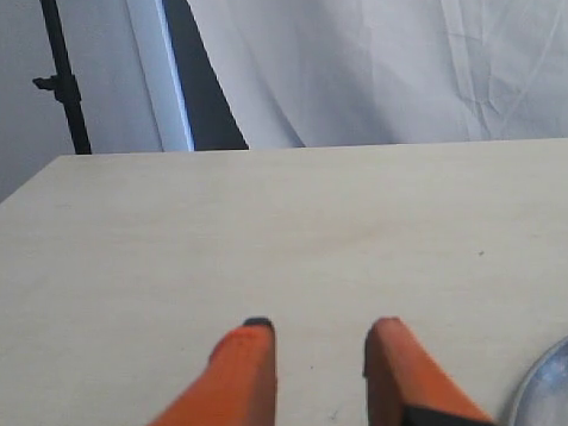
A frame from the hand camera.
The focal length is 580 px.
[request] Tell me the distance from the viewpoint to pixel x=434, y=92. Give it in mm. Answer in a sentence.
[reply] That's 761 mm.
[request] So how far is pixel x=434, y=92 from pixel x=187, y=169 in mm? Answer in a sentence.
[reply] I'd say 339 mm.
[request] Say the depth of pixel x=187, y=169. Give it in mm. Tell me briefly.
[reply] About 667 mm from the camera.
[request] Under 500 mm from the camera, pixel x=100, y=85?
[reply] no
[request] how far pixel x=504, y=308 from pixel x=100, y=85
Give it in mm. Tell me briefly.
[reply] approx 905 mm
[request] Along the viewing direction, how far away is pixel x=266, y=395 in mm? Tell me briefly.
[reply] Approximately 104 mm.
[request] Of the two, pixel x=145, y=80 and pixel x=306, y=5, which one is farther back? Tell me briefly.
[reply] Probably pixel x=145, y=80.
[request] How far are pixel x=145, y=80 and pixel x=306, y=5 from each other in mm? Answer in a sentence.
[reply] I'd say 472 mm.
